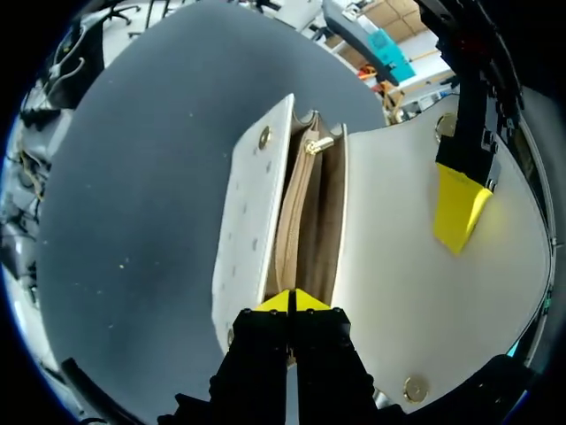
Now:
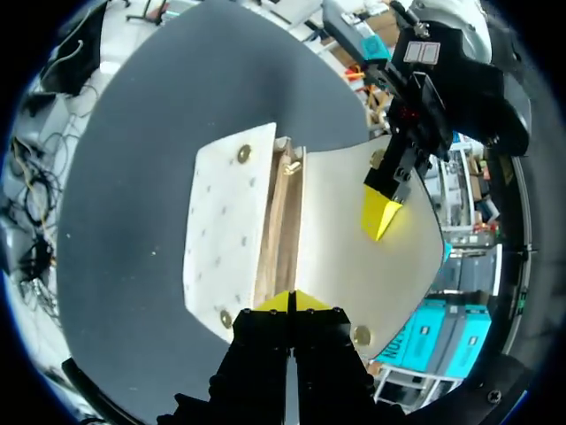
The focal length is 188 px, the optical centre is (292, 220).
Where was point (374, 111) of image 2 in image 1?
[391, 112]
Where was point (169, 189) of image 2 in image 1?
[139, 190]
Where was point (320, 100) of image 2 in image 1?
[328, 89]
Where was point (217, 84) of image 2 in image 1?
[201, 74]
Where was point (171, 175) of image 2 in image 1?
[142, 175]
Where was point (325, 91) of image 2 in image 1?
[333, 81]
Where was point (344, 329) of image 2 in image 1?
on the gripper
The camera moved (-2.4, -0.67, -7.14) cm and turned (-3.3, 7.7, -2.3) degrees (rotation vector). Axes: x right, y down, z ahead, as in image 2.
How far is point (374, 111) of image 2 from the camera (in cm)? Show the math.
Same point in image 1: (391, 112)
Lens distortion: too large to triangulate
Depth ~ 254.2 cm
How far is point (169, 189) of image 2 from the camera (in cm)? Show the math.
Same point in image 1: (139, 190)
Lens distortion: too large to triangulate
Depth ~ 19.2 cm
